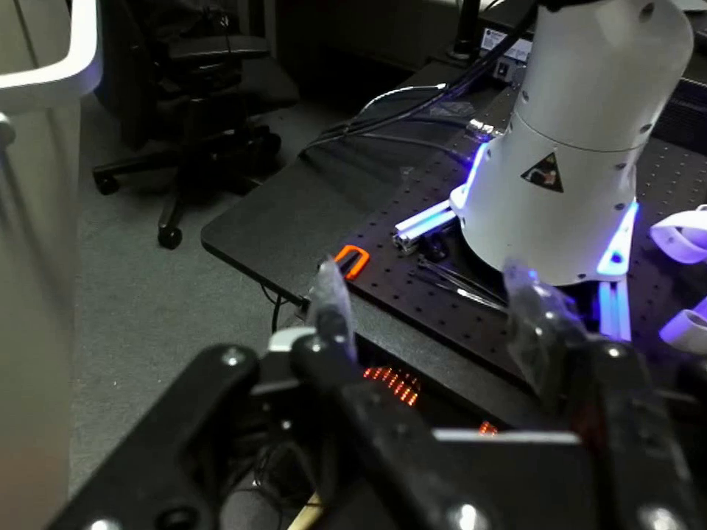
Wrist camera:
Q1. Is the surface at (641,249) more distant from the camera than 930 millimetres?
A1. No

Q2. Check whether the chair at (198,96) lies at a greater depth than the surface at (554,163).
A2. Yes

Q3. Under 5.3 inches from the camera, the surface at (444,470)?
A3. Yes

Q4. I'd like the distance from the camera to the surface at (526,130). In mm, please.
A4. 458 millimetres

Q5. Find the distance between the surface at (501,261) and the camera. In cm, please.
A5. 54.1 centimetres

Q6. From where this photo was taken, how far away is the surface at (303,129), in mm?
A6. 2046 millimetres

